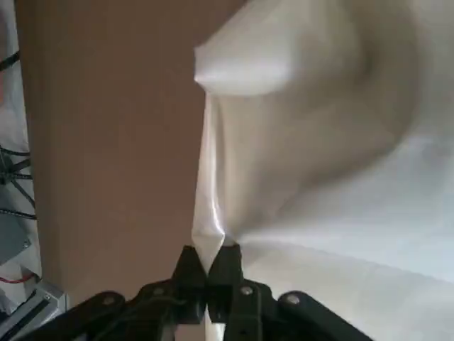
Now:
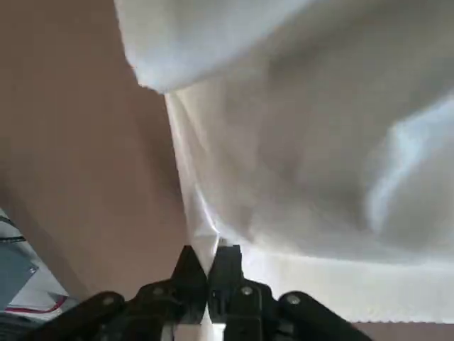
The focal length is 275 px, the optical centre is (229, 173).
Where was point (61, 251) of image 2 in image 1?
[60, 240]
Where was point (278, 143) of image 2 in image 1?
hidden
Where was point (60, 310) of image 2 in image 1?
[24, 286]
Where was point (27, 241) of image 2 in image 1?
[36, 221]
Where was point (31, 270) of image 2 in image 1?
[25, 244]
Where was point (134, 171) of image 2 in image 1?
[156, 212]
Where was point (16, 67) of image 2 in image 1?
[112, 122]
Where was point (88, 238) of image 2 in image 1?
[91, 239]
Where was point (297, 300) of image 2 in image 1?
on the gripper
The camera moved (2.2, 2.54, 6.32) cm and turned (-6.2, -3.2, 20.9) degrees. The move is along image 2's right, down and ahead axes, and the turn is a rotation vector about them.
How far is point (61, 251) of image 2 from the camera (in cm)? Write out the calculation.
Match in image 1: (60, 240)
Lens distortion: small
Corrected for the turn = (60, 240) rotated by (6.2, 3.2, -20.9) degrees = (112, 258)
Parallax in x = 112 - 61 = 51 px
Pixels from centre = 112 - 229 = -117 px
Depth = (focal length × move right - pixels from centre × move ahead) / parallax = (275 × 2.2 - (-117) × 6.32) / 51 = (605 - (-739.44)) / 51 = 1344.44 / 51 = 26.4 cm
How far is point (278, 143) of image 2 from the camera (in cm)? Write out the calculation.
Match in image 1: hidden, so can't triangulate
Estimated depth ≈ 14.5 cm
